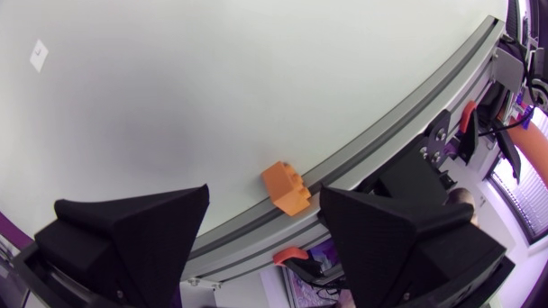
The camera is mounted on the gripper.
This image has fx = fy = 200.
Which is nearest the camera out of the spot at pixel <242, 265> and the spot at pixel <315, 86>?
the spot at pixel <315, 86>
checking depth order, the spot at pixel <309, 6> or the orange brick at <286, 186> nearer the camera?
the spot at pixel <309, 6>
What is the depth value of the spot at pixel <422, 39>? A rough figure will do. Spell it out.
thirteen centimetres
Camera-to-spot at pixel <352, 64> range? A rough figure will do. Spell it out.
thirteen centimetres
